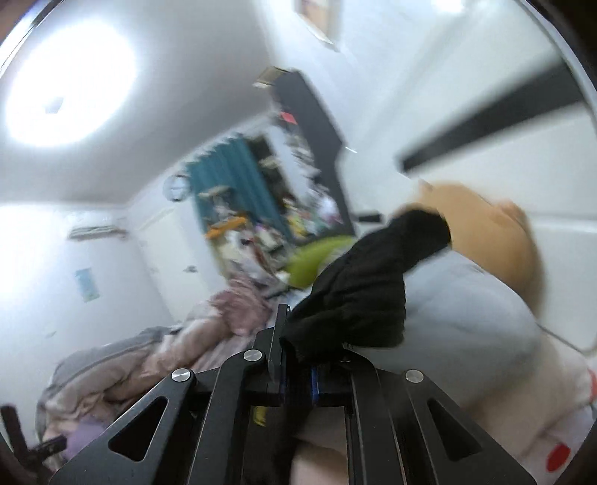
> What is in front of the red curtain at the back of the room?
The curtain at the back is teal rather than red, and there is a cluttered pile of things in front of it.
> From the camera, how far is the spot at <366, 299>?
approximately 0.3 ft
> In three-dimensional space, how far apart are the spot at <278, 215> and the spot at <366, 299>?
approximately 9.7 ft
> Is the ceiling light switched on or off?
Switched on
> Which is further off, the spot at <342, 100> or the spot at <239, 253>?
the spot at <239, 253>
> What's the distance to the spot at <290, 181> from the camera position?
approximately 10.0 ft
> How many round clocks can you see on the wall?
One
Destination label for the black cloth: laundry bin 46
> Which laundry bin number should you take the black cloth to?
The black cloth should go to laundry bin 46.
